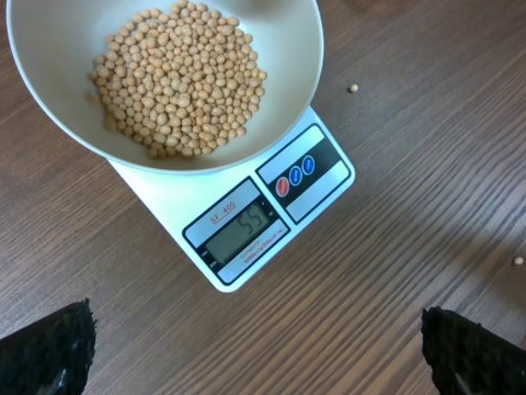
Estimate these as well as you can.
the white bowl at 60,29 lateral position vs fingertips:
Left: 4.8 inches
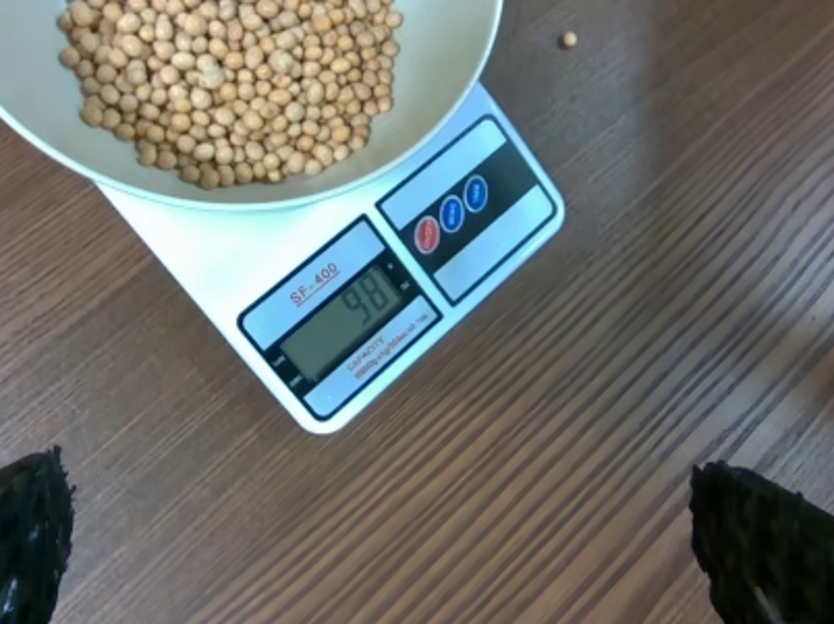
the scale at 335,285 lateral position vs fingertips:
Left: 1.0 inches
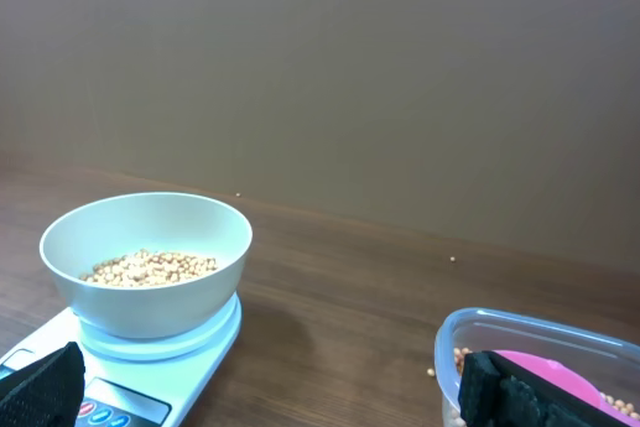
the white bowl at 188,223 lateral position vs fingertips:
Left: 3.7 inches
